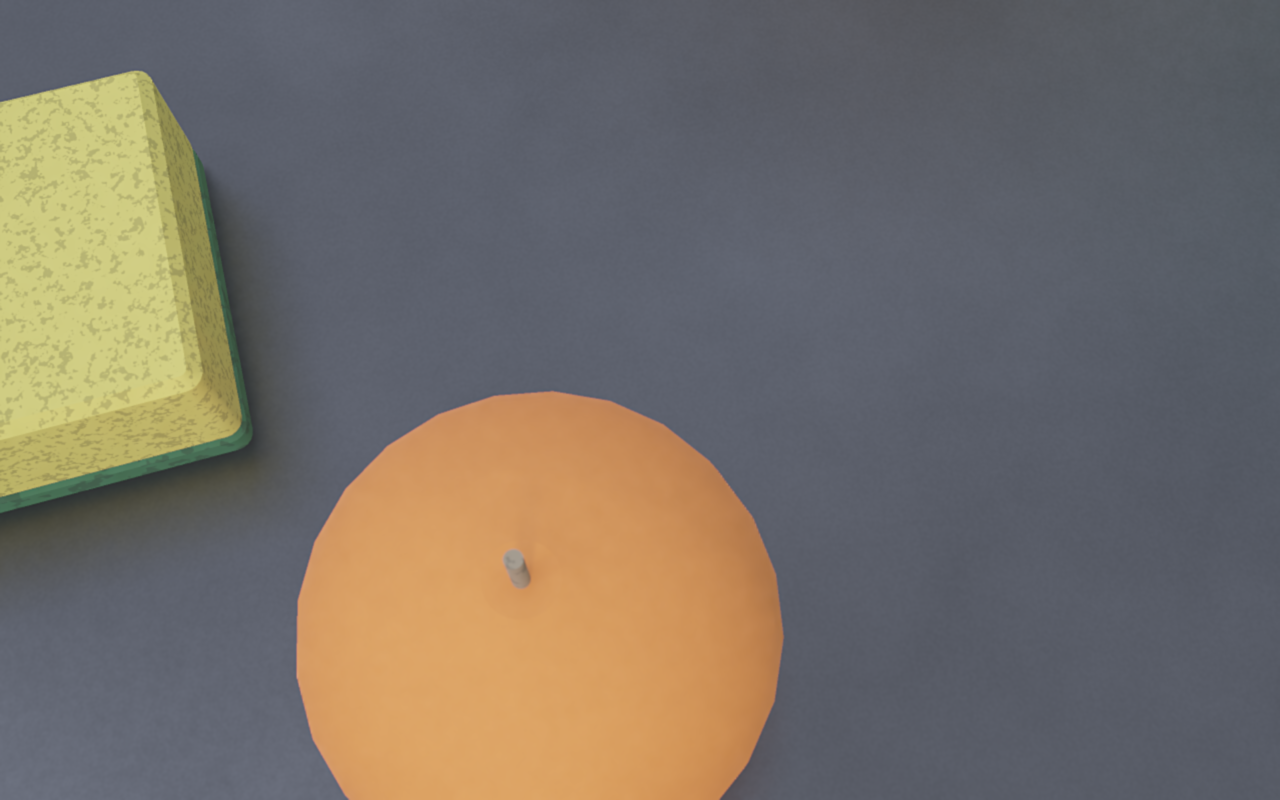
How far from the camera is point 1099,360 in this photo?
244mm

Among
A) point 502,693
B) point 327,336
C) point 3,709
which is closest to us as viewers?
point 502,693

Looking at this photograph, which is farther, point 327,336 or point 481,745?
point 327,336

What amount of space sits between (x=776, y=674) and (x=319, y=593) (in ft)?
0.214

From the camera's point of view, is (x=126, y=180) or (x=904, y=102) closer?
(x=126, y=180)

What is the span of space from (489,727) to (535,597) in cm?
1.7

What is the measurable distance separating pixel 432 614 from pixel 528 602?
0.041ft

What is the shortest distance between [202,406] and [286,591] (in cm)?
3.7

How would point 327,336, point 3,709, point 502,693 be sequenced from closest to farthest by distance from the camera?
point 502,693 < point 3,709 < point 327,336

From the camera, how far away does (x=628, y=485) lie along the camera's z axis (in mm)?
171

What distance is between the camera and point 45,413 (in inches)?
8.18

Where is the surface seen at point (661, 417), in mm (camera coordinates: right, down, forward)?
(4, 3, 240)

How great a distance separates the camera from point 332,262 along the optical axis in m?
0.253

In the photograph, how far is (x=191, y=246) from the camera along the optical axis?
22.9cm

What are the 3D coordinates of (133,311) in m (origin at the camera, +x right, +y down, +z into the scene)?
(-0.085, -0.015, 0.214)

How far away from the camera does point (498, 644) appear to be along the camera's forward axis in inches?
6.29

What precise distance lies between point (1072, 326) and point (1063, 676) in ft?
0.221

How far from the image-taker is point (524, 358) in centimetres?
24.5

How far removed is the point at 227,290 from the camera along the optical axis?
25.1 centimetres

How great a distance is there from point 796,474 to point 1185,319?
82 mm

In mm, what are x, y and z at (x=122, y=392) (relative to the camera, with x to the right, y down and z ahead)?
(-84, -1, 209)

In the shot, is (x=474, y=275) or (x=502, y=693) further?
(x=474, y=275)

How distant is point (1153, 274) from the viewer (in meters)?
0.251
